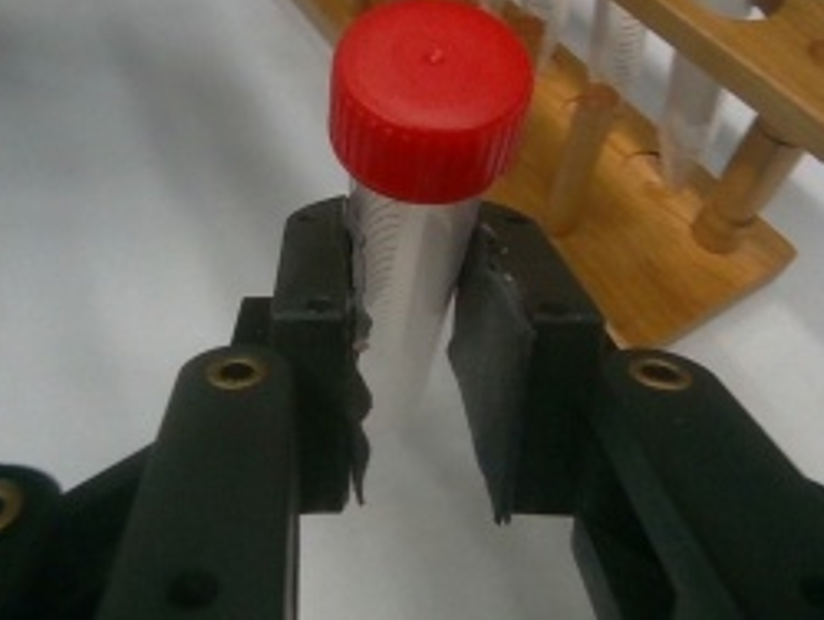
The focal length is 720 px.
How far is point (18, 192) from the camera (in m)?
0.258
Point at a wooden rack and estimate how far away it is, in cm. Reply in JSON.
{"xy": [674, 252], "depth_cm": 21.5}
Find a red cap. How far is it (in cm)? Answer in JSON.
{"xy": [430, 64], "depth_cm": 6.1}
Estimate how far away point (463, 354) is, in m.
0.096
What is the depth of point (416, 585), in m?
0.180
